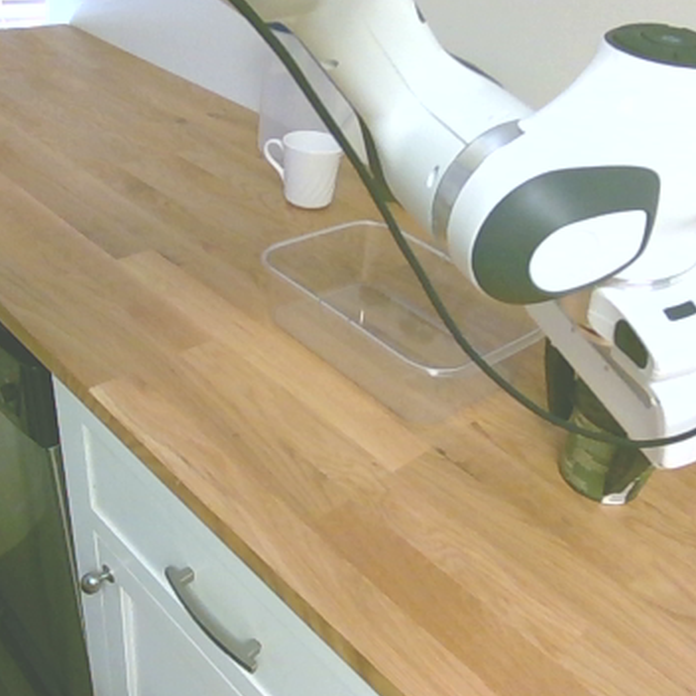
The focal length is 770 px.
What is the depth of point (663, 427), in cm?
49.1
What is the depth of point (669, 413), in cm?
47.9
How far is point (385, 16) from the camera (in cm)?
41.8
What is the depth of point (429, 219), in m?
0.461
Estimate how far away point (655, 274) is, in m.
0.468
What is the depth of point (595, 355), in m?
0.560
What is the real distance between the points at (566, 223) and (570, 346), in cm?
21.6
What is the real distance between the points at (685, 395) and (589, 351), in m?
0.100
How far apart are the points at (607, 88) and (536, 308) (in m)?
0.250
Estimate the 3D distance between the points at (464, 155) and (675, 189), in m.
0.117
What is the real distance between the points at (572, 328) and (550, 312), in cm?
3.3
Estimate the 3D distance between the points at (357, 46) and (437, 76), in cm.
6.4
